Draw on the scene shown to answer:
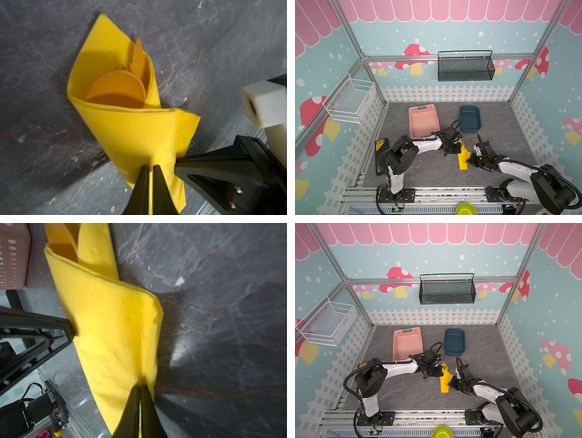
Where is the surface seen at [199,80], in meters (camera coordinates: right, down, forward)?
(0.071, -0.032, 0.147)

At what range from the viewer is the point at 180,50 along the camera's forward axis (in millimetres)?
121

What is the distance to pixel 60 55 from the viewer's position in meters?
0.075

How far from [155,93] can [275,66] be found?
1.319 ft

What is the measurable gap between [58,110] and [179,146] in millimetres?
126

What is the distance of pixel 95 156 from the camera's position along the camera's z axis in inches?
3.92

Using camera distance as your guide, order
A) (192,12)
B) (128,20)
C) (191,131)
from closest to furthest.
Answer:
(128,20) < (192,12) < (191,131)

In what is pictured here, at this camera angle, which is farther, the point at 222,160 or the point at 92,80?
the point at 222,160

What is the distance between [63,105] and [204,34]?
6.05 inches

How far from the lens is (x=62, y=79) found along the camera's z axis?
0.078 meters

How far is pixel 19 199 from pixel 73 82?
3.00 inches

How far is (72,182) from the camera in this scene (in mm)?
95

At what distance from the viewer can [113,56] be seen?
0.087 metres

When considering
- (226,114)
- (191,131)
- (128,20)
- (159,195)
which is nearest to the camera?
(159,195)

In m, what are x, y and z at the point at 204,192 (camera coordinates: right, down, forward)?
(0.070, 0.091, 0.136)

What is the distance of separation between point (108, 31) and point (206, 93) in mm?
140

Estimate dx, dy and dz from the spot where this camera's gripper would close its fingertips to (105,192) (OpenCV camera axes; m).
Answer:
(-0.039, 0.023, 0.017)

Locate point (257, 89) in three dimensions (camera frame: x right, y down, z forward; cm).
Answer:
(9.5, -1.4, 9.4)

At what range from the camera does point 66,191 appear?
0.311 feet

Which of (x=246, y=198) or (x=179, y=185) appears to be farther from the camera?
(x=179, y=185)

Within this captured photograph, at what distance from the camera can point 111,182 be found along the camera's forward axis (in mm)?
113

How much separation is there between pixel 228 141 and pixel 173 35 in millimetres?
225

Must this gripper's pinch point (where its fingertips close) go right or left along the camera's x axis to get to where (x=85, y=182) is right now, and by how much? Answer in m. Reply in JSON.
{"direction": "left", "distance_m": 0.051}

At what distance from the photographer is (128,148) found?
8.8 centimetres

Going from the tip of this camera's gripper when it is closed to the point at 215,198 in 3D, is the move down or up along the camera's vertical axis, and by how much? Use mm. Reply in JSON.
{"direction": "down", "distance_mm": 47}

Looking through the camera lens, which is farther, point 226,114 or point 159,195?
point 226,114

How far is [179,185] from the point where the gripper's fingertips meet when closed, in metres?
0.093
